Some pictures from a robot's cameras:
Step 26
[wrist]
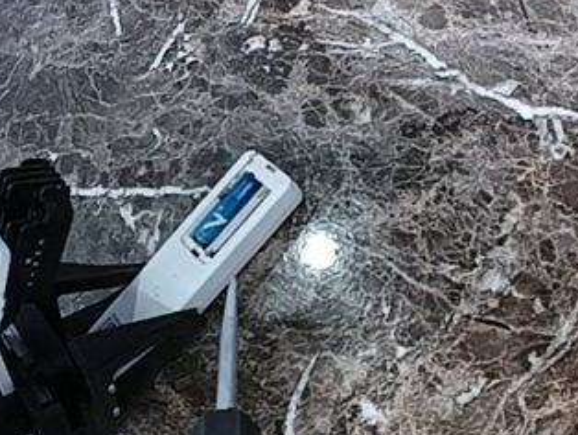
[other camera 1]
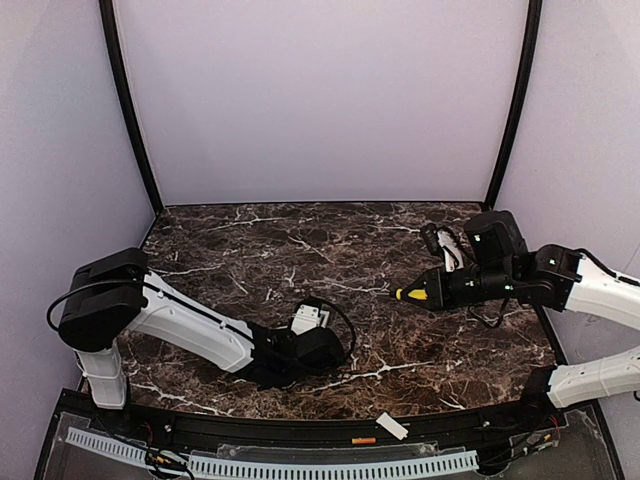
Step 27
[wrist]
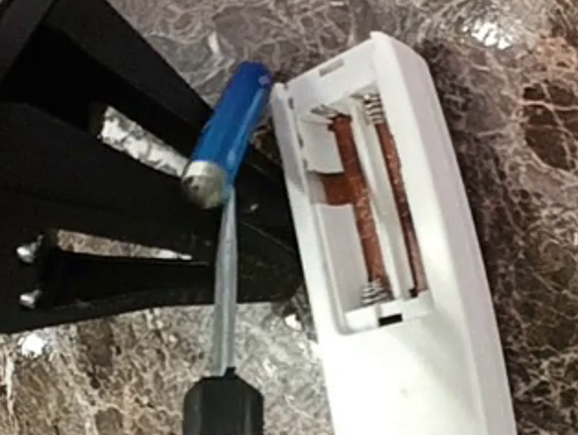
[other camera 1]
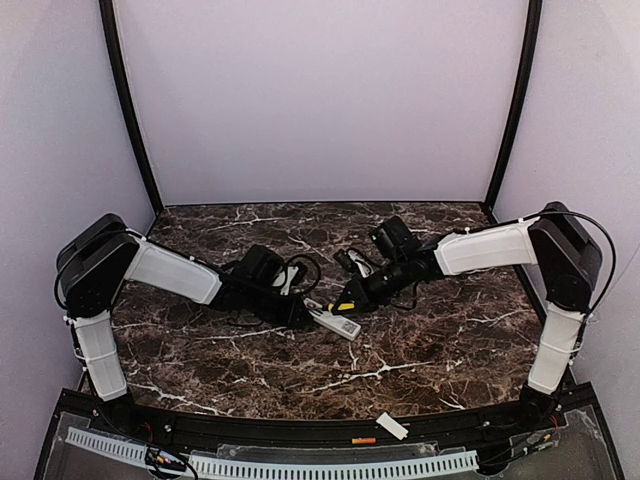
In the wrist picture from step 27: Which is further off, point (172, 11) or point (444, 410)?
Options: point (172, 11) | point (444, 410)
point (172, 11)
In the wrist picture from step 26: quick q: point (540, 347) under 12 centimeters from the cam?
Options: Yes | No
No
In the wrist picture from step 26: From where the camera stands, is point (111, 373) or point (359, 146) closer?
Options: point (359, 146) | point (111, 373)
point (111, 373)
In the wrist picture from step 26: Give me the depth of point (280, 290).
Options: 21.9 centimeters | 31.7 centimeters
31.7 centimeters
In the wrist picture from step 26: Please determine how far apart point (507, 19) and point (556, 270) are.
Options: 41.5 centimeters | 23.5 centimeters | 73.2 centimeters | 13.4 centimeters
13.4 centimeters
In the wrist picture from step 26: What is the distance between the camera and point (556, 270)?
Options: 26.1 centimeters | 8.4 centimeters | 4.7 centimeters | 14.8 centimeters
26.1 centimeters
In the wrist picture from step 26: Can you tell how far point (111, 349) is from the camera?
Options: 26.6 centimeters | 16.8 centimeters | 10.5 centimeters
26.6 centimeters
